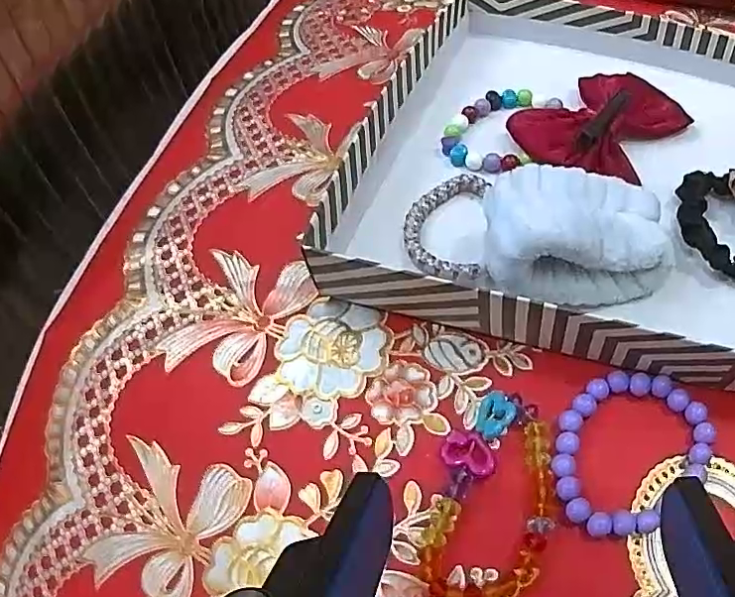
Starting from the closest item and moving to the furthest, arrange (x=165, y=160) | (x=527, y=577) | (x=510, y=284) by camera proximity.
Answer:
(x=527, y=577)
(x=510, y=284)
(x=165, y=160)

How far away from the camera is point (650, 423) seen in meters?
0.221

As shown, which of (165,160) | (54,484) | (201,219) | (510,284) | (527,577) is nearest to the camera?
(527,577)

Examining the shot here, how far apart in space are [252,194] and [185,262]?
0.170ft

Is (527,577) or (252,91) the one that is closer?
(527,577)

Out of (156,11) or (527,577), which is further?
(156,11)

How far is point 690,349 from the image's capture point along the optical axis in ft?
0.665

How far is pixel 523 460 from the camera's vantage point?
0.224 metres

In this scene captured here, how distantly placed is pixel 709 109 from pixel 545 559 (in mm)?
277

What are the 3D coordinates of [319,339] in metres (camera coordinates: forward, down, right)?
(0.272, 0.018, -0.021)

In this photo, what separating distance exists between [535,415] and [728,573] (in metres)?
0.157

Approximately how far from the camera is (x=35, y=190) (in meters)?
0.406

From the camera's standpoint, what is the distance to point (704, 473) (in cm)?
19.9

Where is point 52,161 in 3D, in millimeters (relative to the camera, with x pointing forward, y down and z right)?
(416, -105, -245)

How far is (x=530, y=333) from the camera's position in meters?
0.239

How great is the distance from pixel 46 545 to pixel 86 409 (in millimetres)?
69

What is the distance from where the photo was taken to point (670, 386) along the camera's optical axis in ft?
0.725

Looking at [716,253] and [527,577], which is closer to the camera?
[527,577]

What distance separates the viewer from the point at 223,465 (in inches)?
9.76

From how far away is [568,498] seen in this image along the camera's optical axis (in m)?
0.207

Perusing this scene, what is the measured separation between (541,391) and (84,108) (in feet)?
1.339

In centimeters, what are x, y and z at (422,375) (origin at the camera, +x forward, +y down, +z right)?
(25.3, 3.2, 2.2)

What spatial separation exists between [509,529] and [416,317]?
9.8cm
